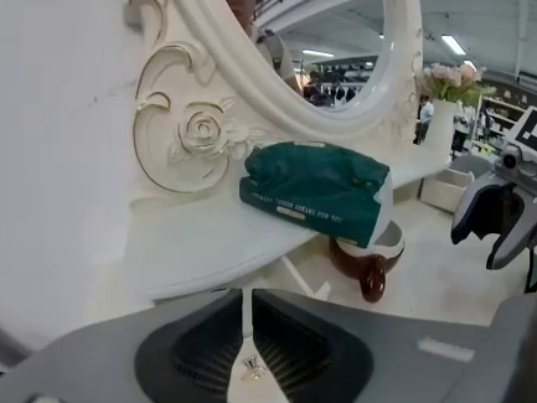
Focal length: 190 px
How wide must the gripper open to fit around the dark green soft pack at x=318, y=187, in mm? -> 85 mm
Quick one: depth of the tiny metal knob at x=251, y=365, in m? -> 0.127 m
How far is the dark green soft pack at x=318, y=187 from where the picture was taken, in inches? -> 6.6 in
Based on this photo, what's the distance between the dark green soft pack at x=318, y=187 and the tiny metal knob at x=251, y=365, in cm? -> 16.9 cm
